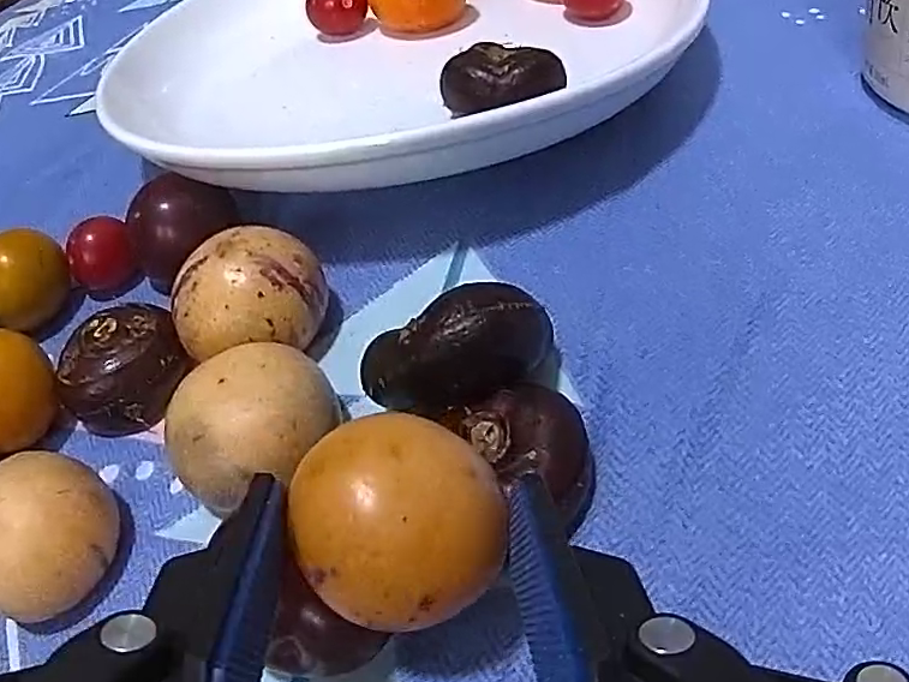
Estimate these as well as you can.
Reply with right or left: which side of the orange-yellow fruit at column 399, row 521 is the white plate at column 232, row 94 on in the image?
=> left
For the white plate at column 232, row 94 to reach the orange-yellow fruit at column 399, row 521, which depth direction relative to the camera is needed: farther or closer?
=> closer
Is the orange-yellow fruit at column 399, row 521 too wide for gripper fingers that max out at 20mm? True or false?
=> True.
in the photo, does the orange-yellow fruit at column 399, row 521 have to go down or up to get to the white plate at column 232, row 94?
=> up
